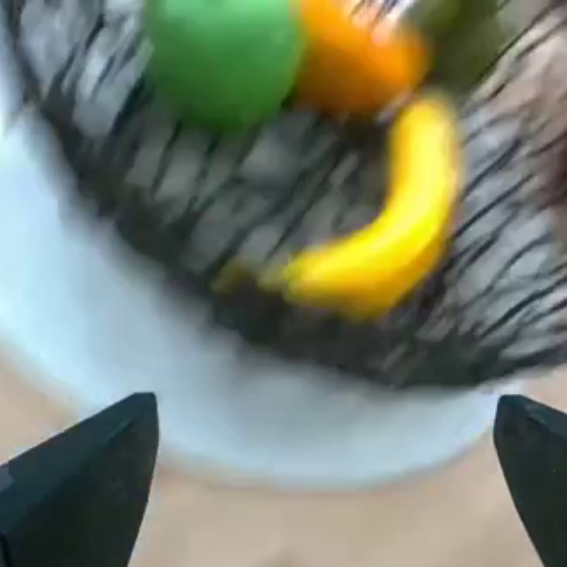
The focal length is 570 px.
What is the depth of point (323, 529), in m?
0.23
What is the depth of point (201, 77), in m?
0.26
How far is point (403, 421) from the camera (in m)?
0.27
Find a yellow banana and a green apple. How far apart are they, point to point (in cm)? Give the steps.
Yellow banana: at (362, 271), depth ≈ 24.6 cm
Green apple: at (225, 42), depth ≈ 24.7 cm
Offset in the image plane ≈ 11.7 cm
Depth offset = 24.7 − 24.6 = 0.1 cm
Total distance = √(offset in the image plane² + depth offset²) = √(11.7² + 0.1²) = 11.7 cm
